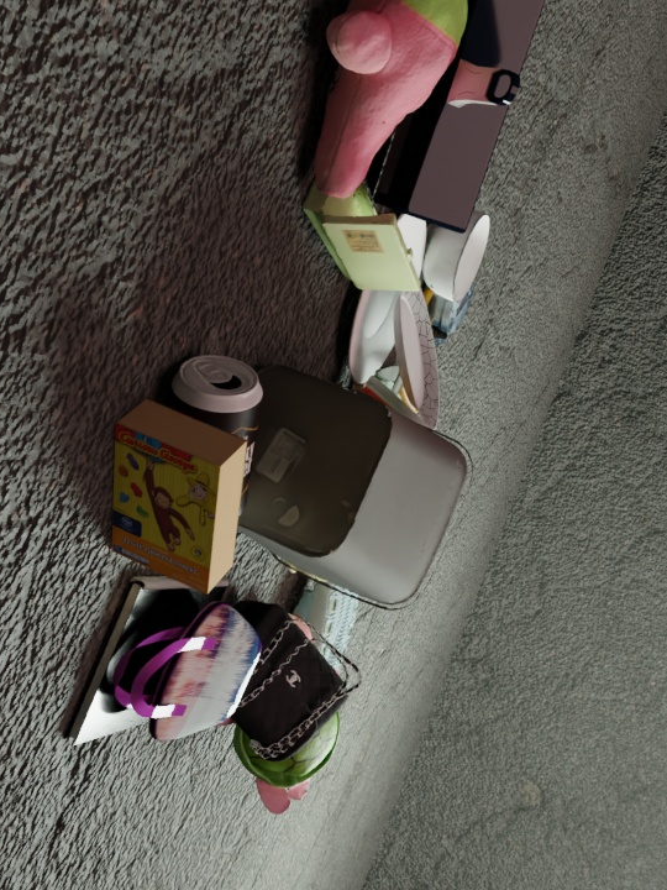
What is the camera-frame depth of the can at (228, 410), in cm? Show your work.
Edge pixels: (177, 366), (253, 456)
Actual span across the line of sight ≈ 9.5 cm
Span in the image = √((253 − 177)² + (456 − 366)²) = 118 px
Focal length ≈ 1130 px
Distance = focal length × actual span / span in the image = 1130 × 9.5 / 118 = 91.0 cm
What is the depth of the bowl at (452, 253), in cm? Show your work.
Edge pixels: (476, 219), (460, 302)
Actual span across the line of sight ≈ 10.4 cm
Span in the image = √((476 − 460)² + (302 − 219)²) = 85 px
Distance = focal length × actual span / span in the image = 1130 × 10.4 / 85 = 138.3 cm
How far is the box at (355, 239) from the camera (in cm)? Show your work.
Edge pixels: (312, 188), (420, 290)
Actual span across the line of sight ≈ 14.1 cm
Span in the image = √((420 − 312)² + (290 − 188)²) = 149 px
Distance = focal length × actual span / span in the image = 1130 × 14.1 / 149 = 106.9 cm
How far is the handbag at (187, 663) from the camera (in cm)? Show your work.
Edge pixels: (124, 707), (257, 635)
Actual span across the line of sight ≈ 13.8 cm
Span in the image = √((257 − 124)² + (707 − 635)²) = 151 px
Distance = focal length × actual span / span in the image = 1130 × 13.8 / 151 = 103.3 cm
